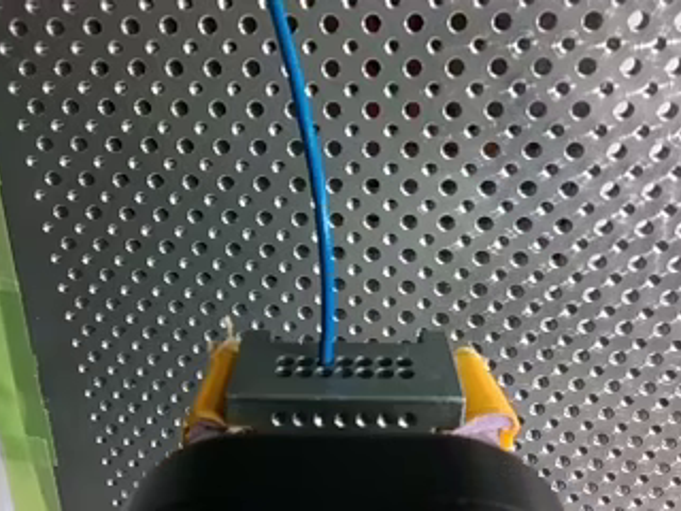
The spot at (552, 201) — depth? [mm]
Approximately 334 millimeters
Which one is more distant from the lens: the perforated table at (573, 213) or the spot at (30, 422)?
The spot at (30, 422)
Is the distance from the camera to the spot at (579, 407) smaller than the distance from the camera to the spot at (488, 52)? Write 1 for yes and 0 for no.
0
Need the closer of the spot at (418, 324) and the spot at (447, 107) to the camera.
The spot at (447, 107)
